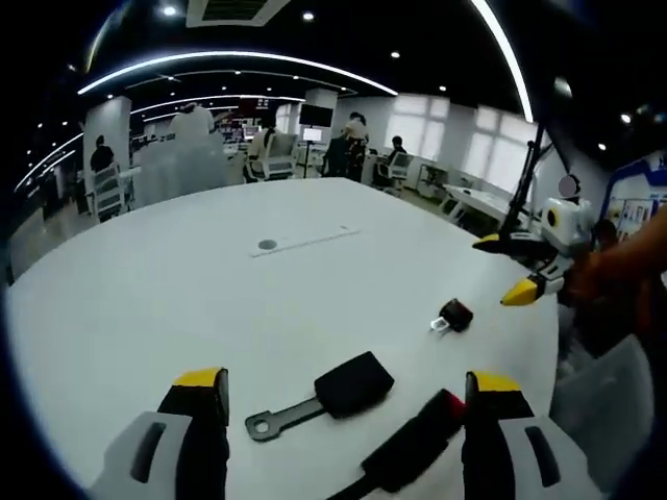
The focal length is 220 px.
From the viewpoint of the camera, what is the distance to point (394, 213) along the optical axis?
0.77m

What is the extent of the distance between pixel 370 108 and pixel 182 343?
22.614ft

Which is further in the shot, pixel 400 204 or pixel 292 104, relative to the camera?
pixel 292 104

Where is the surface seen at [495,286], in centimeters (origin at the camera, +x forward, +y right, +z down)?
(45.3, 37.9, 5.5)

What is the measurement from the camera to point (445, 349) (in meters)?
0.28

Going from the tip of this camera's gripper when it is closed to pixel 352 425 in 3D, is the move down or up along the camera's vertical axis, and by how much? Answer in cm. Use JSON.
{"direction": "down", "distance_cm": 10.7}

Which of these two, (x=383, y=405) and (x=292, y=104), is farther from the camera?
(x=292, y=104)

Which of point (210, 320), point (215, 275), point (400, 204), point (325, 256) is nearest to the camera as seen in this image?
point (210, 320)

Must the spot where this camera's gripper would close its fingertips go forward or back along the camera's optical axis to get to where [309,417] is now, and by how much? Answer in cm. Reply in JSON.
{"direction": "forward", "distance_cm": 7.0}

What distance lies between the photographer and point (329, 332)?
0.939ft

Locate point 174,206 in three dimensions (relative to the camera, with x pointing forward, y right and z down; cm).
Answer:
(56.9, -57.3, -19.8)

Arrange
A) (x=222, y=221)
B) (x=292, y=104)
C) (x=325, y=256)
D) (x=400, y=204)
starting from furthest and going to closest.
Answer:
(x=292, y=104) > (x=400, y=204) > (x=222, y=221) > (x=325, y=256)

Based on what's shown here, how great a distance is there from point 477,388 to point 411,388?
185mm

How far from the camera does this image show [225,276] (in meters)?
0.34

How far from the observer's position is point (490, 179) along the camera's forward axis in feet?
12.38

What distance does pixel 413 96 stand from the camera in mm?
4277

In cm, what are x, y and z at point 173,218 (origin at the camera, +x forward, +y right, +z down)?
(49.4, -49.5, -13.7)

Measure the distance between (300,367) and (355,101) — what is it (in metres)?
7.29

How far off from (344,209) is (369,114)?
627.8cm

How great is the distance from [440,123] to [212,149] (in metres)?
5.31

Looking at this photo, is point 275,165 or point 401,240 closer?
point 401,240

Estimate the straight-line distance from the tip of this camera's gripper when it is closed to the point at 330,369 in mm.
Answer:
141

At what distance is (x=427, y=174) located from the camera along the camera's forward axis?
4614mm

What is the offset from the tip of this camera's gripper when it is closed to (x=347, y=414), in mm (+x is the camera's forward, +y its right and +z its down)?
(76, 1, 97)

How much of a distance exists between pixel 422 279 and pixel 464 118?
5.45 metres

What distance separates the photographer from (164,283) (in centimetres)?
28.7

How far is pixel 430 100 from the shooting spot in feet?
13.26
